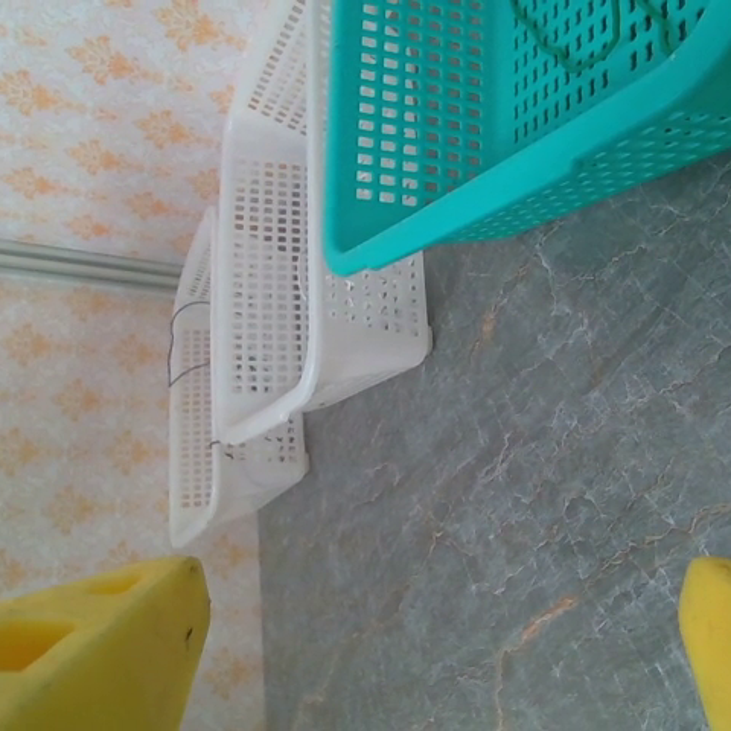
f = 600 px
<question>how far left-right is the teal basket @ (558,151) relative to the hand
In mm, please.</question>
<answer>right: 34</answer>
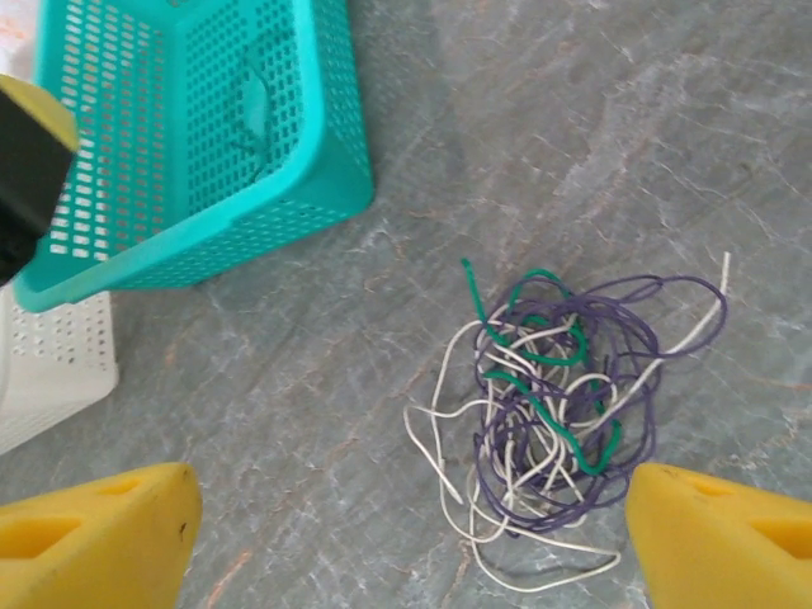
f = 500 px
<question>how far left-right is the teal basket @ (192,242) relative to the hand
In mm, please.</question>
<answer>left: 112</answer>
